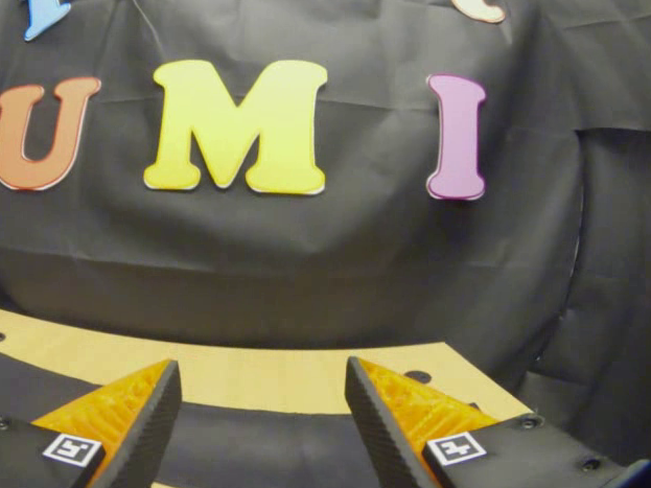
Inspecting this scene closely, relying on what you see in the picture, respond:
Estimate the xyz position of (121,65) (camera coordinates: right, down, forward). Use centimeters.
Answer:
(-45.8, -48.0, 57.0)

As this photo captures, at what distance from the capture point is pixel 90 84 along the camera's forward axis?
55.3 centimetres

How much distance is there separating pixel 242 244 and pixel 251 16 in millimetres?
662

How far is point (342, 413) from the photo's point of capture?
0.468 m

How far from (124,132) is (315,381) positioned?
0.706m

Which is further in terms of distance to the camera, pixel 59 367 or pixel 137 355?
pixel 137 355

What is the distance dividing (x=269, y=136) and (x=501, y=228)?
63.0cm

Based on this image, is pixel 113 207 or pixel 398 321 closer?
pixel 113 207

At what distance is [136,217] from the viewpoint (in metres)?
0.618

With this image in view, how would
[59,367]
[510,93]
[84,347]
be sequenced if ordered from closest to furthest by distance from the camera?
[59,367] → [84,347] → [510,93]

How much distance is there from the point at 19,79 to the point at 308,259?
0.916m

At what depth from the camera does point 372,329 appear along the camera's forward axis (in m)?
0.757

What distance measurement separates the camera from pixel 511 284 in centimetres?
81.3

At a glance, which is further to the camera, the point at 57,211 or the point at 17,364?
the point at 57,211

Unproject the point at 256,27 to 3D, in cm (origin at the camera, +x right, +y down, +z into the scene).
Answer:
(-14.4, -61.3, 66.1)

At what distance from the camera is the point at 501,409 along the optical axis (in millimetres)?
467

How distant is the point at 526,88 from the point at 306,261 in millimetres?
866

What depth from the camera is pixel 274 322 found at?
0.706 metres

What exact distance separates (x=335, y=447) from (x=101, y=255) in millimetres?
628

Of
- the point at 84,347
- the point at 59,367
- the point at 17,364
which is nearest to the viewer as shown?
the point at 17,364

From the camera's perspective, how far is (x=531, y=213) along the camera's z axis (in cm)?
79.6

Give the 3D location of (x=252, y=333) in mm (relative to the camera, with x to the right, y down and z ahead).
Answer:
(-155, 227, 703)

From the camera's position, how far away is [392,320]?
2.508ft
